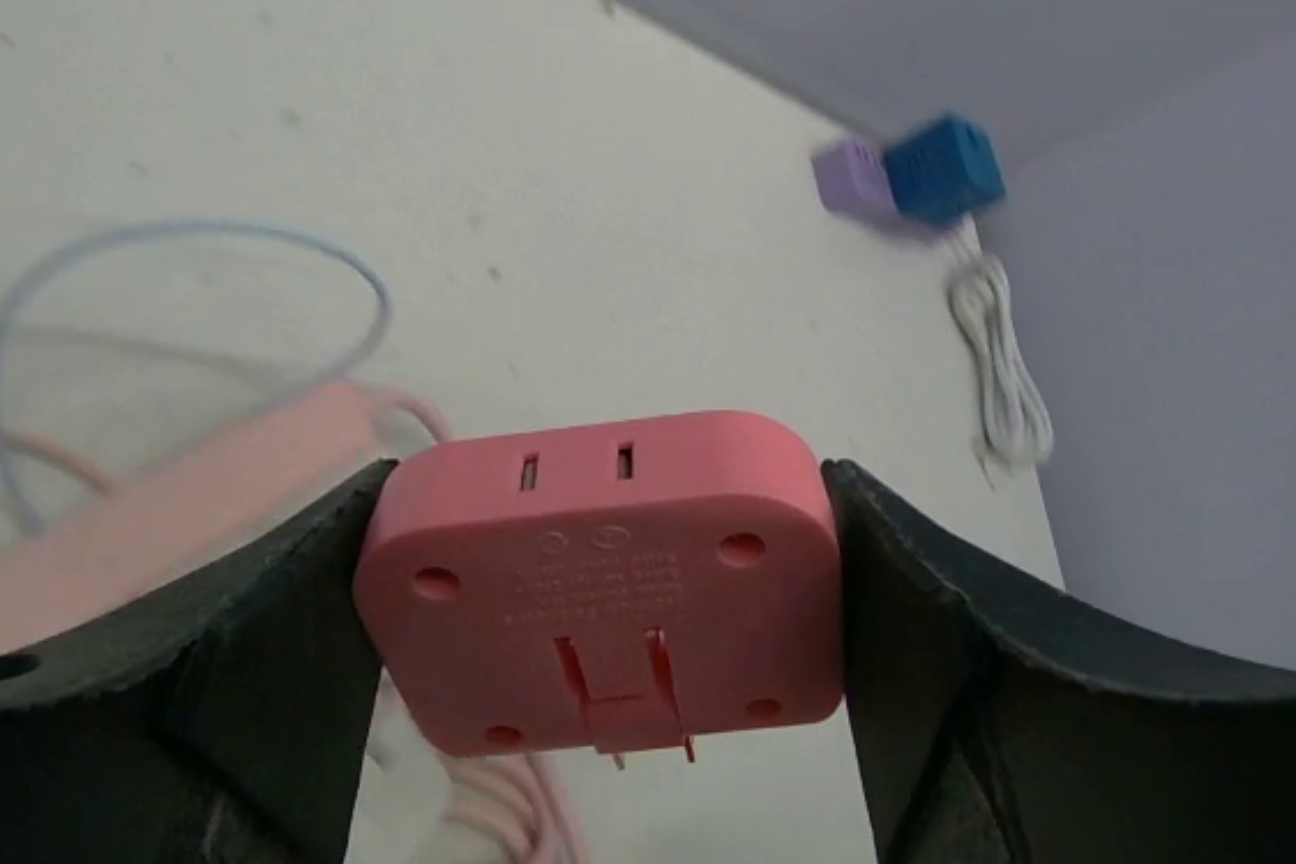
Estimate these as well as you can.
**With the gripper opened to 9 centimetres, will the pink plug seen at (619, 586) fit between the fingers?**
yes

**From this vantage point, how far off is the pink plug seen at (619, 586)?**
around 11.9 centimetres

